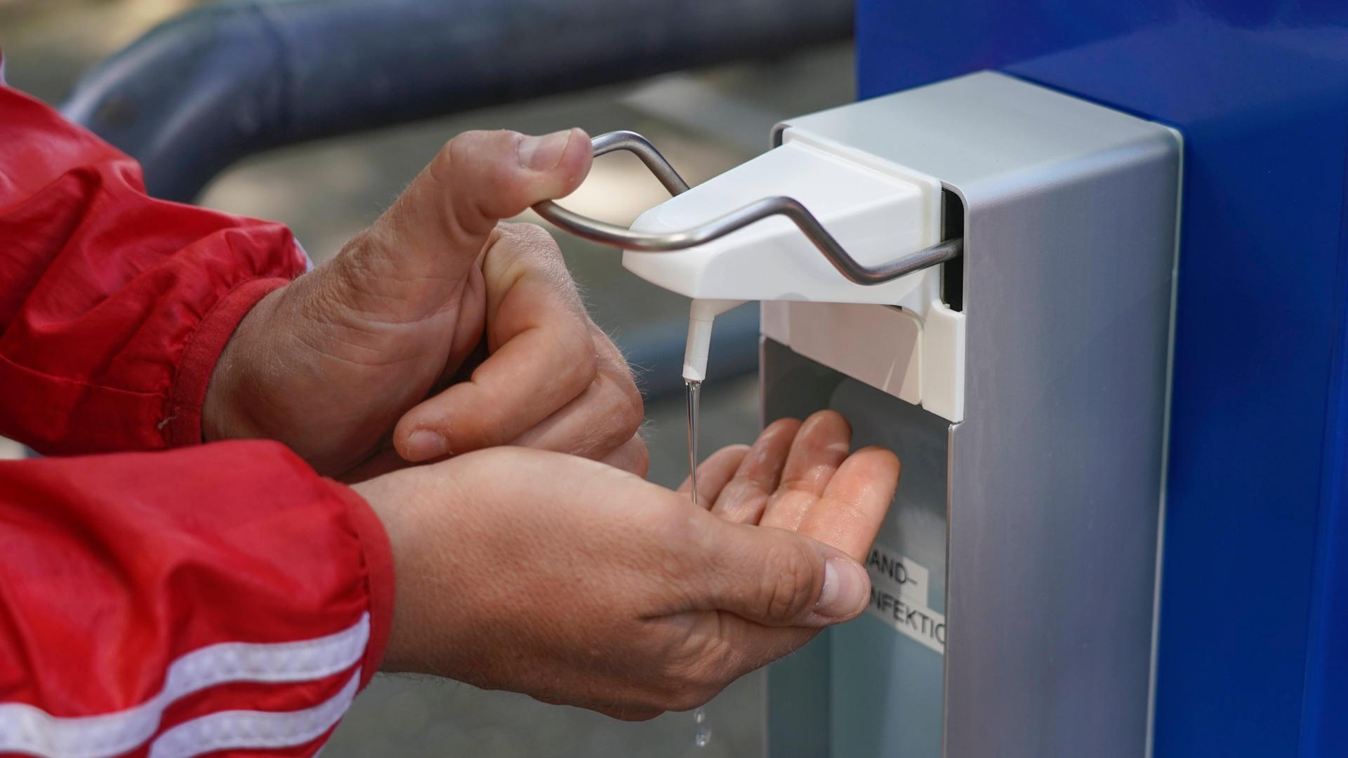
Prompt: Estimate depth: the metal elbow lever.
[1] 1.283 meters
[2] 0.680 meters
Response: 2

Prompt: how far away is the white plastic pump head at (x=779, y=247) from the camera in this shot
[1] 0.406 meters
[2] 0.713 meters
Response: 2

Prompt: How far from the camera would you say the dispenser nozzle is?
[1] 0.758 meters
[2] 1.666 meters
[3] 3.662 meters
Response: 1

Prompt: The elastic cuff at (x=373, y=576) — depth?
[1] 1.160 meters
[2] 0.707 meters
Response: 2

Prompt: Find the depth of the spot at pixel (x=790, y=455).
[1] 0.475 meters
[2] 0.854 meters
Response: 2

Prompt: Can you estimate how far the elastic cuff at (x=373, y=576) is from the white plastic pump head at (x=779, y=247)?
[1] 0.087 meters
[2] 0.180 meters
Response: 2

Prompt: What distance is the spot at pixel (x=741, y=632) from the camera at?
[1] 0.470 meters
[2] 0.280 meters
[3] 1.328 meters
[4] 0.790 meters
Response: 4

